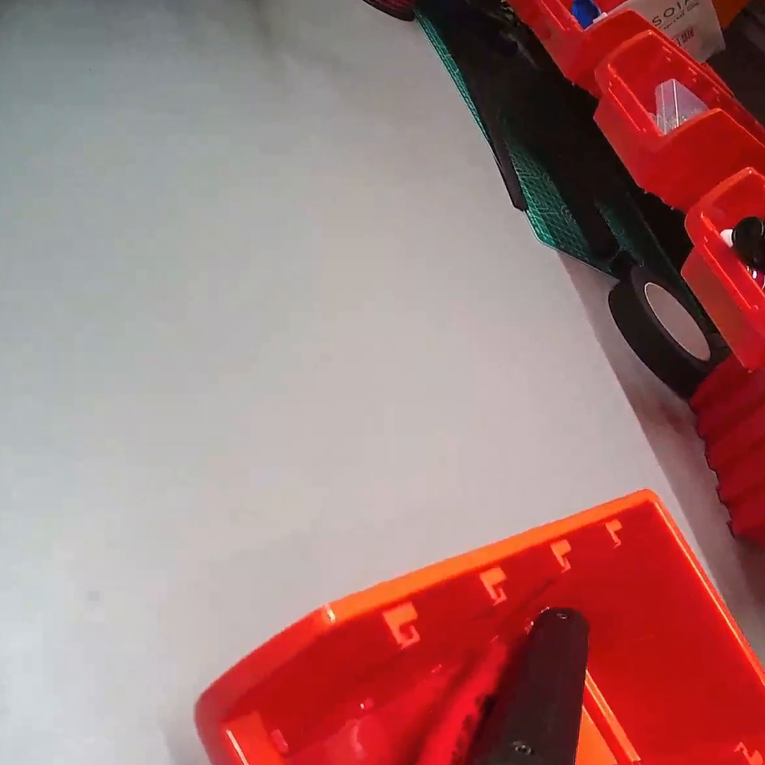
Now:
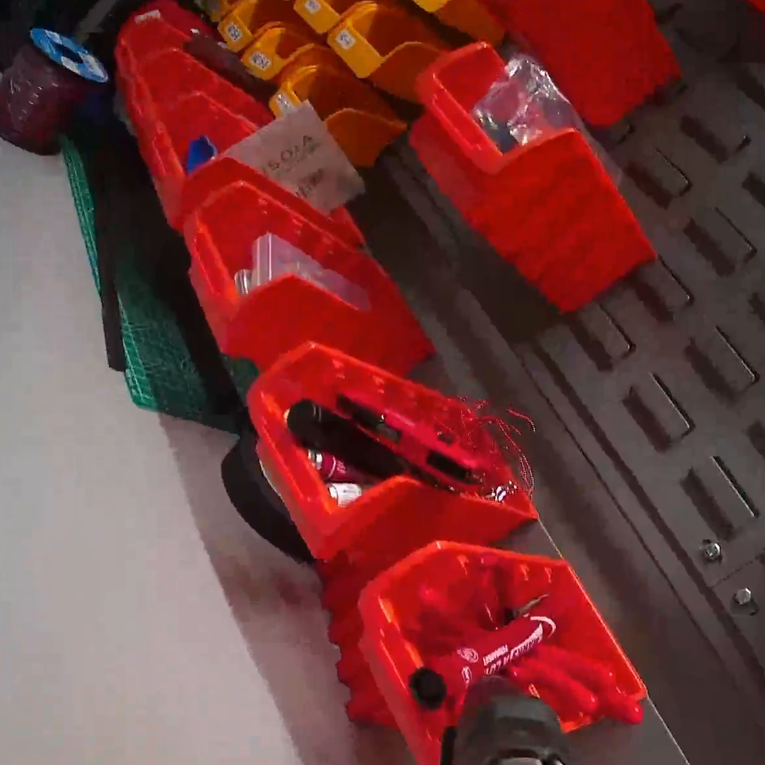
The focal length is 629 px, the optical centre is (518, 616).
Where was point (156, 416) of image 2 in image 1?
[556, 253]
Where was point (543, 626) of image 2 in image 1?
out of view
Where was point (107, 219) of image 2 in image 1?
[472, 80]
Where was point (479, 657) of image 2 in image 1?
out of view
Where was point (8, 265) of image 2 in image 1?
[417, 110]
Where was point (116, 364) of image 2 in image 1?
[518, 204]
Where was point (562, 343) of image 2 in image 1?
out of view
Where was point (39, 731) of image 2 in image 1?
[538, 489]
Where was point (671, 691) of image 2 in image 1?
out of view
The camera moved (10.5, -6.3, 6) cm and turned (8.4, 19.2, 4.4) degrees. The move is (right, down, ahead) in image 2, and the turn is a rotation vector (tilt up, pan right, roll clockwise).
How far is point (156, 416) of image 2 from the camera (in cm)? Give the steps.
In image 1: (556, 253)
Lens distortion: too large to triangulate
Depth by eye ≈ 41.8 cm
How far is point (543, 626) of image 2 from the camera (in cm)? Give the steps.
In image 1: out of view, so can't triangulate
Depth by eye ≈ 34.9 cm
